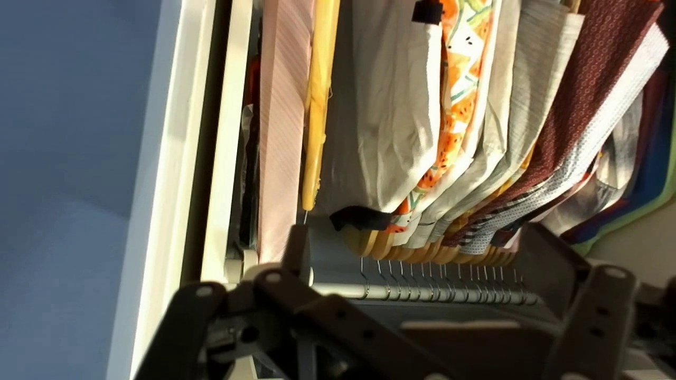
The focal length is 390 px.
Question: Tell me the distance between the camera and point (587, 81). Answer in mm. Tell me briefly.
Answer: Maybe 492 mm.

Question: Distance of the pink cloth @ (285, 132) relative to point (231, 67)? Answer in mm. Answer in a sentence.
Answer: That's roughly 75 mm.

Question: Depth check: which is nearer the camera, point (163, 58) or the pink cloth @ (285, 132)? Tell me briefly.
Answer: Going with point (163, 58).

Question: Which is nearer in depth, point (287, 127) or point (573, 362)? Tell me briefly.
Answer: Should be point (573, 362).

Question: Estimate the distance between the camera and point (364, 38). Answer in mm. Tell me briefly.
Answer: Maybe 642 mm.

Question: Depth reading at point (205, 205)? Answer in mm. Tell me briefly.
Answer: Close to 349 mm.

